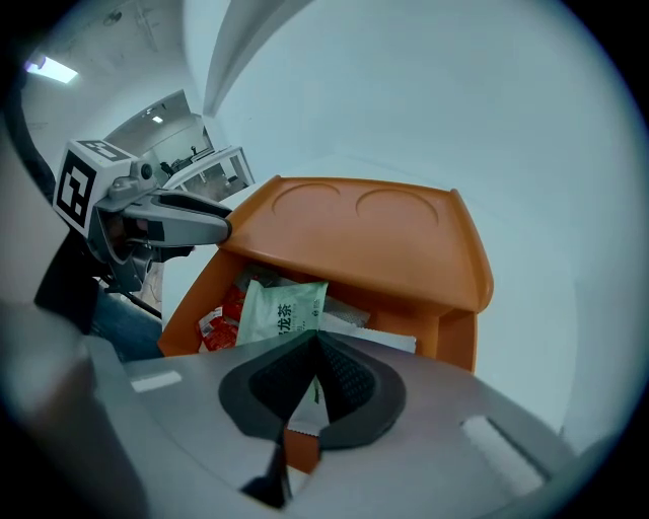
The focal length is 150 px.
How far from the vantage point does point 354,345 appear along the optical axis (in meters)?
0.086

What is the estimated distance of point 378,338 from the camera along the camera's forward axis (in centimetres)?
11.3

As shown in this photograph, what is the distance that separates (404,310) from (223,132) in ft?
10.260

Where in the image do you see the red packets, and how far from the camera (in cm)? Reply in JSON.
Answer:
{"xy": [219, 323], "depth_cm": 13.4}

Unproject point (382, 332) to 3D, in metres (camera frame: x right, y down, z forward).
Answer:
(0.051, 0.065, 0.116)

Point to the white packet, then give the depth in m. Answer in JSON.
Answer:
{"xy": [375, 335], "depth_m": 0.115}

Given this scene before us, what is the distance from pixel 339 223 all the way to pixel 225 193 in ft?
10.675

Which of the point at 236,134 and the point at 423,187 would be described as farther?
the point at 236,134

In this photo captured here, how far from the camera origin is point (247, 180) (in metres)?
1.830

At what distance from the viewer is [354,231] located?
128 millimetres

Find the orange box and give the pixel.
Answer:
(457,339)

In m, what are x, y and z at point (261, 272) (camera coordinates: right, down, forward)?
(-0.072, 0.019, 0.173)

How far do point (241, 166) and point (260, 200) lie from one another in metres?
2.046

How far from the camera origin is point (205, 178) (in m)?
3.330

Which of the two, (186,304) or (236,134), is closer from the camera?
(186,304)

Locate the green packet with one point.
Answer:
(279, 308)

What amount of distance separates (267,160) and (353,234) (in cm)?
130.2

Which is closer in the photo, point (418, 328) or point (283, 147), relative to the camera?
point (418, 328)

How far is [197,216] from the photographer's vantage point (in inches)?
4.56

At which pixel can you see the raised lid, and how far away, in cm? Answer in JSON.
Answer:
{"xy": [354, 218], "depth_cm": 13.9}

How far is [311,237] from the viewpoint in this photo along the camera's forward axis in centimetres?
13.0

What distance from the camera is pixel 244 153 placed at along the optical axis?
4.940 feet
